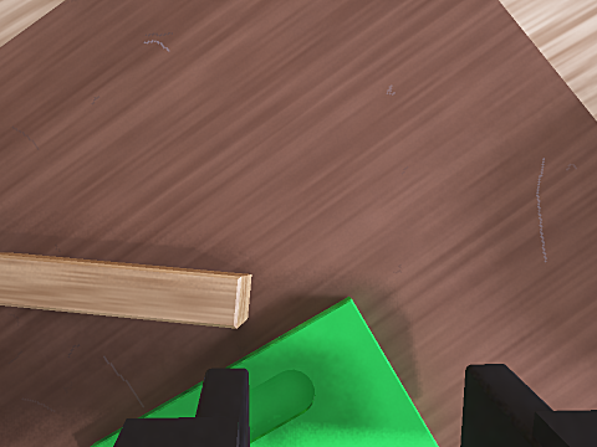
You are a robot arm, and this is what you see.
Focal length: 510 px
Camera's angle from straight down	4 deg
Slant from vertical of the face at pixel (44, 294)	90 deg
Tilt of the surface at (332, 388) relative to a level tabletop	0 deg
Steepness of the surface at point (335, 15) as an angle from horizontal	0 deg
